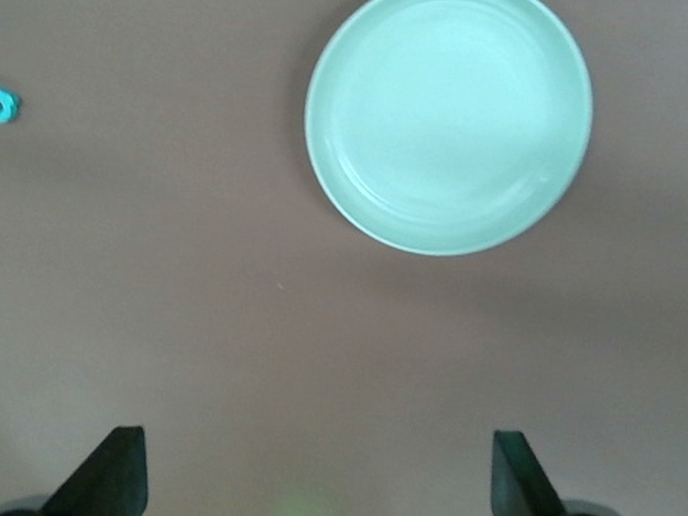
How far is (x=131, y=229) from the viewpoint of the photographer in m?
0.480

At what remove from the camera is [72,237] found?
1.595ft

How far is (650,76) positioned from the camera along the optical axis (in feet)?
1.340

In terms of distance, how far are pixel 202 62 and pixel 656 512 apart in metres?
0.604

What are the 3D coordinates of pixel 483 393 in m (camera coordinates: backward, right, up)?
(-0.538, 0.128, -0.124)

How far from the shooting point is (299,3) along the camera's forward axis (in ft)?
1.306

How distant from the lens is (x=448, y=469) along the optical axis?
0.580 metres

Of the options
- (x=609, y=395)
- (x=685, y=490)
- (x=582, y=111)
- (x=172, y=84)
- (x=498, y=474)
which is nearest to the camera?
(x=498, y=474)

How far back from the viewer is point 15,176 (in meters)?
0.465

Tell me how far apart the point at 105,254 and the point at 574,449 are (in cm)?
46.4

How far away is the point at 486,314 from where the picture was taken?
501mm

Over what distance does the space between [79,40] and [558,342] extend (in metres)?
0.450

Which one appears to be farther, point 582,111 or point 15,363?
point 15,363

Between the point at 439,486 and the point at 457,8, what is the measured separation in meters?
0.445

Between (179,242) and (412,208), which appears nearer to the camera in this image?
(412,208)

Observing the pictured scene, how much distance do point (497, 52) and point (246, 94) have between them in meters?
0.182

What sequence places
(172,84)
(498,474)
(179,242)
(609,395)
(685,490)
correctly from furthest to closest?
1. (685,490)
2. (609,395)
3. (179,242)
4. (172,84)
5. (498,474)

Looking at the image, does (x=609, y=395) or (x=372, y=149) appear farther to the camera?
(x=609, y=395)

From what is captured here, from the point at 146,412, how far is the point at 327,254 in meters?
0.241

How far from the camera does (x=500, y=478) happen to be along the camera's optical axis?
0.145 meters

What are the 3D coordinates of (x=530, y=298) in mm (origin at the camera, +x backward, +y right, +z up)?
(-492, 158, -34)

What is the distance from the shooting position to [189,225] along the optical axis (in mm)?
476

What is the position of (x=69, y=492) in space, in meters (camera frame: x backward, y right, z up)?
(-0.122, -0.055, -0.047)
